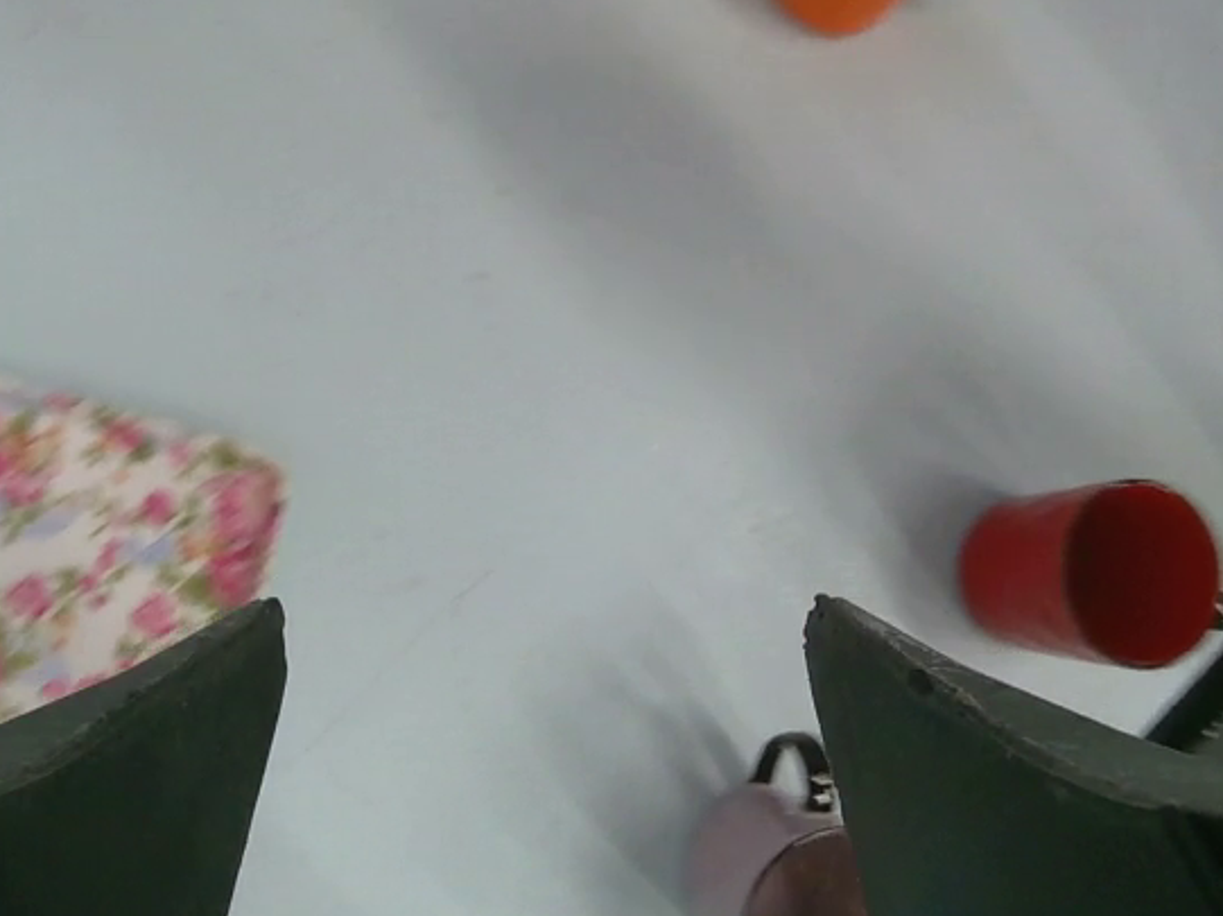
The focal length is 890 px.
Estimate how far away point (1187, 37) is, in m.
0.54
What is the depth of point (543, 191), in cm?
45.4
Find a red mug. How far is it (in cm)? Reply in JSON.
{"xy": [1099, 573], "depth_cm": 46.9}
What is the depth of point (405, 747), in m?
0.42
